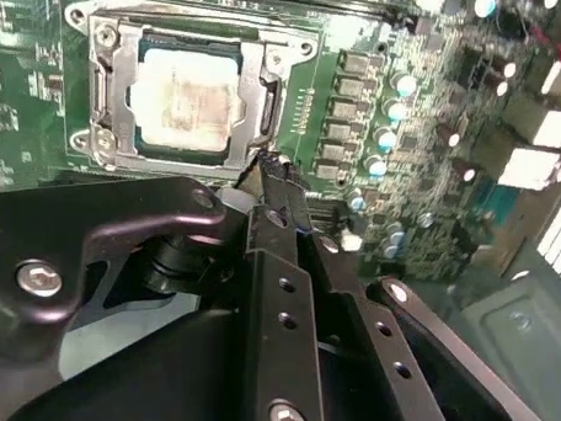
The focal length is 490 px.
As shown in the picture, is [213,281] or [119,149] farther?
[119,149]

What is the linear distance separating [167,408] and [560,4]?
0.217 metres

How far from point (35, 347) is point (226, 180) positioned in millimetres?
175

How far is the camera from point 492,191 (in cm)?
24.8

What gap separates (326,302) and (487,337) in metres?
0.142

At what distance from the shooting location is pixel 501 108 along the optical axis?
0.231m

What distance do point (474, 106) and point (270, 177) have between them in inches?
5.13

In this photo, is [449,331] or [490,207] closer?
[449,331]

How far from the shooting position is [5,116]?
207 mm

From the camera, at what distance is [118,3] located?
0.186m

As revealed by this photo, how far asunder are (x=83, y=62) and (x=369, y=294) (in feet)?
0.509

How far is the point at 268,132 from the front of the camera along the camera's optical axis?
221mm

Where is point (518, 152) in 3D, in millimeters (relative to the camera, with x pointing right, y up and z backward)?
(99, 24, -212)

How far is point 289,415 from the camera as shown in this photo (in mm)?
64

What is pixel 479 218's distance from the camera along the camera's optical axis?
263 mm

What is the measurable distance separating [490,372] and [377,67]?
5.70 inches

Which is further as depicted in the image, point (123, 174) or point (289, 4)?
point (123, 174)

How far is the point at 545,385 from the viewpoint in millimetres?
191

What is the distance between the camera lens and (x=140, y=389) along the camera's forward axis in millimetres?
64

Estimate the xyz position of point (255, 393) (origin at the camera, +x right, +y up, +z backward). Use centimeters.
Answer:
(-0.3, -2.4, -6.4)

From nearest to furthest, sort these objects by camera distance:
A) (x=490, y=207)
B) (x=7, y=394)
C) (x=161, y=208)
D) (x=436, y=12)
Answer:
(x=7, y=394) → (x=161, y=208) → (x=436, y=12) → (x=490, y=207)

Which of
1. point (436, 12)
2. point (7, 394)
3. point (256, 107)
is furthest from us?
point (256, 107)

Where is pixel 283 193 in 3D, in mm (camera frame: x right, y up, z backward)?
(1, 5, -140)
